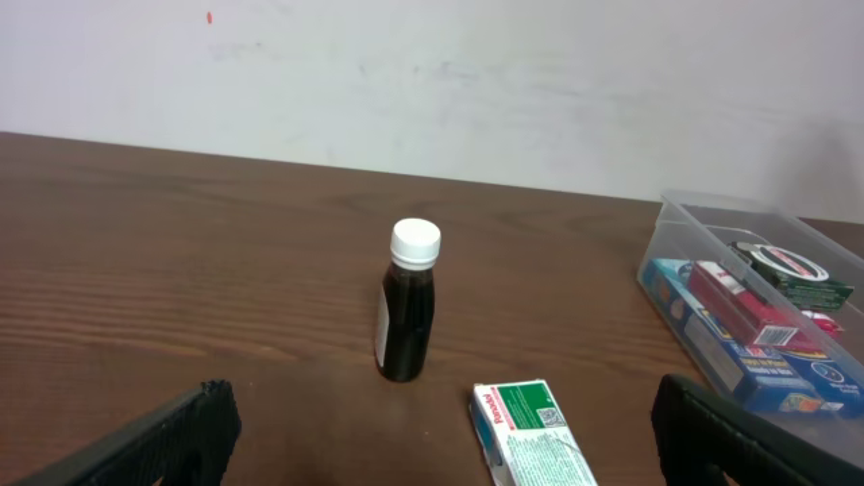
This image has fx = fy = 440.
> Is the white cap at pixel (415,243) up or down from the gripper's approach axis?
down
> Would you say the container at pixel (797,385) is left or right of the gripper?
right
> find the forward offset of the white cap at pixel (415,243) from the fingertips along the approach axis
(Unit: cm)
16.2 cm
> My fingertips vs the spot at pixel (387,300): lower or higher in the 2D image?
lower
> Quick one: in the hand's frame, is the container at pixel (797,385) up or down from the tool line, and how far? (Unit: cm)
down by 15.8 cm
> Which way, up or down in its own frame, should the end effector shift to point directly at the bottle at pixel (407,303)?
down
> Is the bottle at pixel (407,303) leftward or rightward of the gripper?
left
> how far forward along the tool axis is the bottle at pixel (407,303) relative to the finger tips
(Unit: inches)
6.3 in
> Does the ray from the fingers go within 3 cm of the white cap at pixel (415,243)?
no
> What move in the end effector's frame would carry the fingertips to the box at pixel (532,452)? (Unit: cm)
right by 5.5 cm; down by 13.8 cm; forward by 9.6 cm
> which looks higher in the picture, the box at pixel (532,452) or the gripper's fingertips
the gripper's fingertips
